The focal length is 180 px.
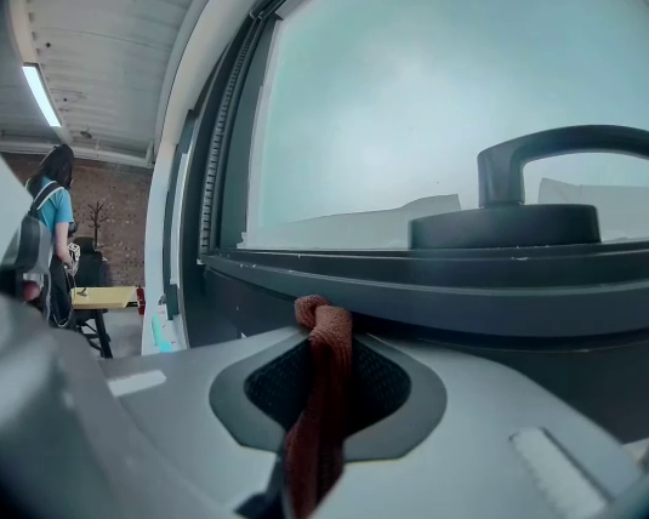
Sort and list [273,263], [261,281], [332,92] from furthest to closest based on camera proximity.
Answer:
[332,92] → [273,263] → [261,281]

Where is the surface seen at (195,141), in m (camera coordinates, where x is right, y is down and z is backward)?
(-0.277, -0.240, -0.296)

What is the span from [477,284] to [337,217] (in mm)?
152

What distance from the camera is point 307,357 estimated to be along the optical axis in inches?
3.46

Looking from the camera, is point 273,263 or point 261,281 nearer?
point 261,281

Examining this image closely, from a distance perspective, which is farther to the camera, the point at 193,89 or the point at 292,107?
the point at 193,89

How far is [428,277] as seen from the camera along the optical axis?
0.082 m

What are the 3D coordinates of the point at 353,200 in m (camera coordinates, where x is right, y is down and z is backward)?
(0.030, -0.061, -0.182)

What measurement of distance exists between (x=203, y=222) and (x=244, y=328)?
215 millimetres

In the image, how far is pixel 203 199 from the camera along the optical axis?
30.2 centimetres

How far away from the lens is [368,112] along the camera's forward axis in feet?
0.526

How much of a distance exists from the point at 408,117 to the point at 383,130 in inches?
1.09

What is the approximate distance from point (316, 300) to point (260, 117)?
1.413 ft

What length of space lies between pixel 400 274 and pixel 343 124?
0.194m

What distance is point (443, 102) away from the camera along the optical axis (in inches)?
4.28

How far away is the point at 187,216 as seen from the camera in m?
0.309

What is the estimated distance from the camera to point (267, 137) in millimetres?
307

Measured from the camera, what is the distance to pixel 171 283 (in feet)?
5.147

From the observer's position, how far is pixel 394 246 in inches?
5.93

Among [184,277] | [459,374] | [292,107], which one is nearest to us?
[459,374]

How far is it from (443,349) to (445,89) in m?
0.205

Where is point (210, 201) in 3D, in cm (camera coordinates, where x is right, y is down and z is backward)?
(-21.9, -10.4, -30.9)

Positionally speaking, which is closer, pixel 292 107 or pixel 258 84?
pixel 292 107
